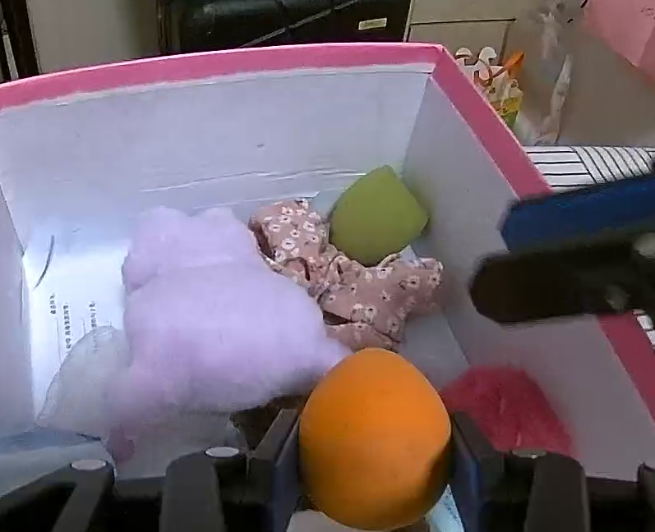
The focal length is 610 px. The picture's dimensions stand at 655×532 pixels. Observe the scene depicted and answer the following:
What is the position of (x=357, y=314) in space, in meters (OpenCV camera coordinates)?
(0.012, 0.020, 0.252)

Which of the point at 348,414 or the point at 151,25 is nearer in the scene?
the point at 348,414

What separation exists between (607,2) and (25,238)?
3.400ft

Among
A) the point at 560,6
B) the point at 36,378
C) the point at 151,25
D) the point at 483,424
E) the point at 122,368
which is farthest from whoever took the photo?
the point at 560,6

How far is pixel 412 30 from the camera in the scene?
115.8cm

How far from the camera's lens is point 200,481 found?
9.7cm

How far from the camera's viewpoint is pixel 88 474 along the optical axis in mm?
95

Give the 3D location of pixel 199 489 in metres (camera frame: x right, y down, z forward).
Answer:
(-0.021, 0.036, 0.093)

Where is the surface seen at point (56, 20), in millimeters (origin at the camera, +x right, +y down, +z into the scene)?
(-435, -389, 851)

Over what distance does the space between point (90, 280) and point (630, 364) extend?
0.24m

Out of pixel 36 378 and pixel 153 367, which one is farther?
pixel 36 378

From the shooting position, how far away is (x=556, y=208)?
0.16 m

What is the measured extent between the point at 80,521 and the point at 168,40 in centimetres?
83.2

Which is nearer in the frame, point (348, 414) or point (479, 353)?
point (348, 414)

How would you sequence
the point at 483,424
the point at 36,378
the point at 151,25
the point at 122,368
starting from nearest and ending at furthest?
the point at 122,368 < the point at 483,424 < the point at 36,378 < the point at 151,25

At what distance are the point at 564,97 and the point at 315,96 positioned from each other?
3.658ft

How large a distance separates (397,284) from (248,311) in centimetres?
7.2

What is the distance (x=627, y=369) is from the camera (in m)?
0.17

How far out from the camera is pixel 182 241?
23.5 centimetres

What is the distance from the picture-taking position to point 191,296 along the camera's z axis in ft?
0.69

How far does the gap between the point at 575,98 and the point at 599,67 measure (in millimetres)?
106

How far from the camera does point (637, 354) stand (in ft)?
0.56

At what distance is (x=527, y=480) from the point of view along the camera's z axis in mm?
103
